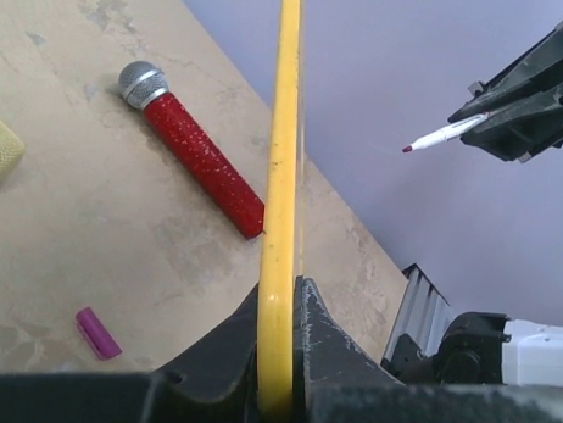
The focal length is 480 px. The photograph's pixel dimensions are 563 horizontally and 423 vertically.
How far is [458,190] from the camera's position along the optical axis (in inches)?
29.53

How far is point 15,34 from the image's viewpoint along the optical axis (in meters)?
0.48

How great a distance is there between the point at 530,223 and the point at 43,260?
2.219 ft

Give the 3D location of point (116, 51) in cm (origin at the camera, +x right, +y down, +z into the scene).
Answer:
(-19.5, -18.9, 57.5)

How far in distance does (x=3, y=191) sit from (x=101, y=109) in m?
0.16

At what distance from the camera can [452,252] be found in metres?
0.79

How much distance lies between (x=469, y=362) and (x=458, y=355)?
0.043 feet

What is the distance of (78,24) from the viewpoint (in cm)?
55.5

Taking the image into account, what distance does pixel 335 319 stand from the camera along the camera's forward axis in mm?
582

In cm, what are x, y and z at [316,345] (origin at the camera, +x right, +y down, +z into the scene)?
(0.7, 2.5, 9.0)

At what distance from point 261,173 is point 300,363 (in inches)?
22.69

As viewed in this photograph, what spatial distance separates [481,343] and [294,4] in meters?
0.45

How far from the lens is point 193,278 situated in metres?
0.46

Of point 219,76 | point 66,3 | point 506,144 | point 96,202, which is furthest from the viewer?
point 219,76

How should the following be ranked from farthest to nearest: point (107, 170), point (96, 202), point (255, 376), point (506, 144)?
point (107, 170)
point (96, 202)
point (506, 144)
point (255, 376)

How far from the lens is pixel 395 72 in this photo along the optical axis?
2.377 feet

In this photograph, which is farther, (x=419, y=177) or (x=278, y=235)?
(x=419, y=177)

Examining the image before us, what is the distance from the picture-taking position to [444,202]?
30.19 inches

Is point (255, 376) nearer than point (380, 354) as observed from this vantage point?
Yes

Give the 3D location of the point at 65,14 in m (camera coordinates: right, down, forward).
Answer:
(-0.243, -0.223, 0.549)

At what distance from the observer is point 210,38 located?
0.78 meters

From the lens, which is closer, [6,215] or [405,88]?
[6,215]

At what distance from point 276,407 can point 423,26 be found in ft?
2.42
